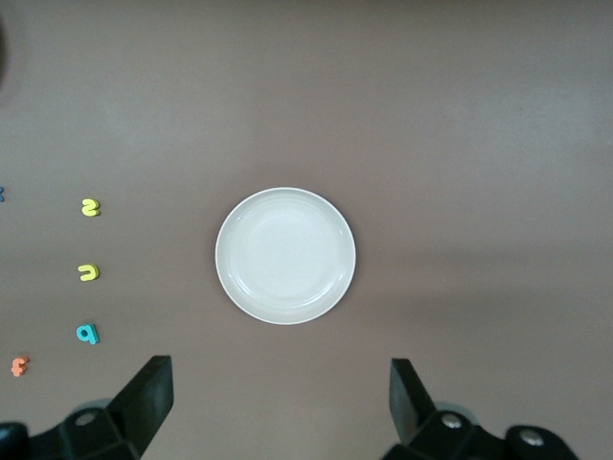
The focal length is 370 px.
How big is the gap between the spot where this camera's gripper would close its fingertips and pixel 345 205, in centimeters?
39.0

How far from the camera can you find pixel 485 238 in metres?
0.541

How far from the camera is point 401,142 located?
0.522m

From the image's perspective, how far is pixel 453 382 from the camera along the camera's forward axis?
57.4 centimetres

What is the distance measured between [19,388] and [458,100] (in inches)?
31.48

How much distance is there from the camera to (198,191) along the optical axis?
1.756 feet

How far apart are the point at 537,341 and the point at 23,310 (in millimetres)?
792

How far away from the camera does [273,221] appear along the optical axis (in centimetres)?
53.5

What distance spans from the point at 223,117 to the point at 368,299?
1.106 ft

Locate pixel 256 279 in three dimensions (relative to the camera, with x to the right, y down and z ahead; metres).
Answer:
(-0.078, 0.071, 0.548)

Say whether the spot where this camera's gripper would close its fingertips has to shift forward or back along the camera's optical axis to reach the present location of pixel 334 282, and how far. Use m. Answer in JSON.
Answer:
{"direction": "forward", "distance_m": 0.377}

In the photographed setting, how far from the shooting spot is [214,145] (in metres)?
0.525

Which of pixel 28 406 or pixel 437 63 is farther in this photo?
pixel 28 406

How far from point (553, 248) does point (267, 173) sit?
43.3 centimetres

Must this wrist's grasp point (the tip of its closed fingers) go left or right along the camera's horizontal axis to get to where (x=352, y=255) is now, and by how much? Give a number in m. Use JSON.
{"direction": "right", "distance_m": 0.073}

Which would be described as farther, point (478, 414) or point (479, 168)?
point (478, 414)

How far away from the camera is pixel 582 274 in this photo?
54.8 centimetres

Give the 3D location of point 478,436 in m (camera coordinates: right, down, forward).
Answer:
(0.047, 0.056, 0.101)

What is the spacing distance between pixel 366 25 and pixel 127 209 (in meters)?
0.425

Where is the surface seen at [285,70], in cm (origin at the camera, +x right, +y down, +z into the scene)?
(-3.2, -22.2, 50.9)

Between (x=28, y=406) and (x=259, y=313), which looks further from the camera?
(x=28, y=406)

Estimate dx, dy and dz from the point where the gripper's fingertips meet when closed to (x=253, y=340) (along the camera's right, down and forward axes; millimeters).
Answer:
(-75, 108, 405)

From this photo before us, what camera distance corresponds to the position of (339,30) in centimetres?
50.1

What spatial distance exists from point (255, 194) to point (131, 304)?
0.260 meters

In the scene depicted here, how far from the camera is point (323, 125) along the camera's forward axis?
1.705 feet
